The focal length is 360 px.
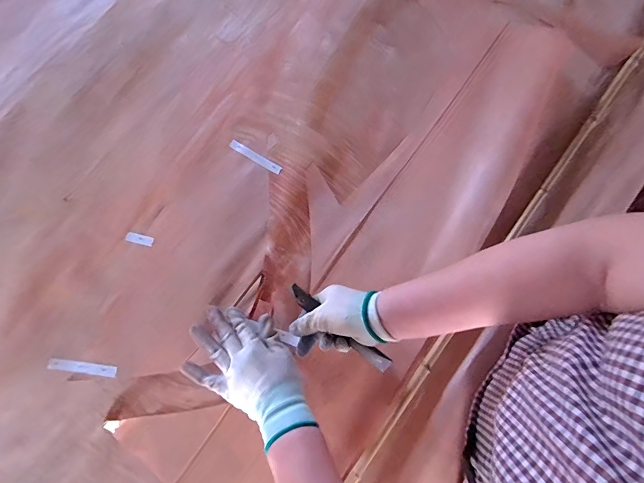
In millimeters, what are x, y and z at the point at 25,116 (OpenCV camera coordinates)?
(-472, -199, 579)

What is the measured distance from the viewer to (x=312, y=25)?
62.1 centimetres

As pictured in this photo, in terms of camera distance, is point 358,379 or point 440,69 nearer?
point 358,379

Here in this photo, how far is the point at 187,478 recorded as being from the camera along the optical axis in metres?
0.448

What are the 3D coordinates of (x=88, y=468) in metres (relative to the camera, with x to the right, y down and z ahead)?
(-0.292, 0.284, 0.455)

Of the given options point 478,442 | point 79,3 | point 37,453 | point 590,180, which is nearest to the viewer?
point 478,442

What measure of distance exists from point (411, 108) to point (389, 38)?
0.145 meters

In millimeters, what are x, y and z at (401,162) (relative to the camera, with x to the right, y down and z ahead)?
(124, -124, 569)

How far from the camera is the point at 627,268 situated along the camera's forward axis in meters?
0.268

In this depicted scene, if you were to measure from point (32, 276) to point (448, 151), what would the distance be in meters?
0.642

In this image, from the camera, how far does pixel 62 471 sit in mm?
452

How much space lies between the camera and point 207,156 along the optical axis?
1.847 feet

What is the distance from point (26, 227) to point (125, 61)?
0.309 m

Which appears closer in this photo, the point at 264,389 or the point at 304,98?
the point at 264,389

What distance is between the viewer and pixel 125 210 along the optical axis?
544 millimetres

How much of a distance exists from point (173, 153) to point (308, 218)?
232mm

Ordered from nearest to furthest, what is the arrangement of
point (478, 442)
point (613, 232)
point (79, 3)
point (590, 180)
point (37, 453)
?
point (613, 232) → point (478, 442) → point (37, 453) → point (590, 180) → point (79, 3)

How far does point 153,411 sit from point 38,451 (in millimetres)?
141

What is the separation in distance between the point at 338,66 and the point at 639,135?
512mm

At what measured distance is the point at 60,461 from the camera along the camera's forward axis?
454 mm

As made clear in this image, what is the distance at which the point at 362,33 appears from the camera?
62.6 cm

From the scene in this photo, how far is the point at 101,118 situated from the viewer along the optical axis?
57.3cm

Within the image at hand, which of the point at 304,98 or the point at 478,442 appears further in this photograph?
the point at 304,98
